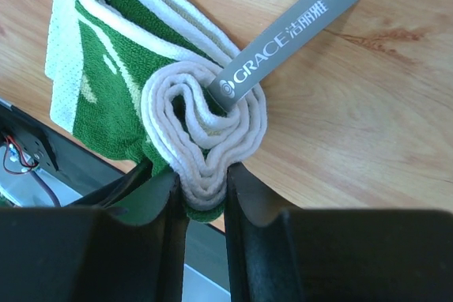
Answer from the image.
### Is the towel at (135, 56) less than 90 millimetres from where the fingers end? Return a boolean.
True

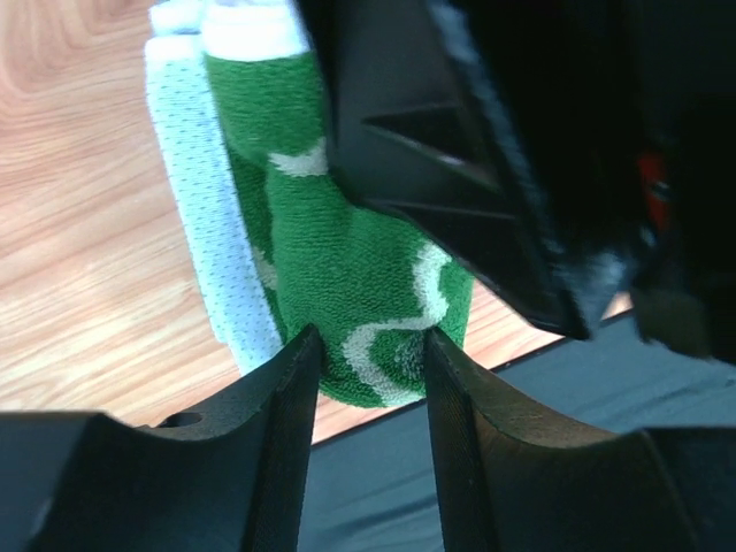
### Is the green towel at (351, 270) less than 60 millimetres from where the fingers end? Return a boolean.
True

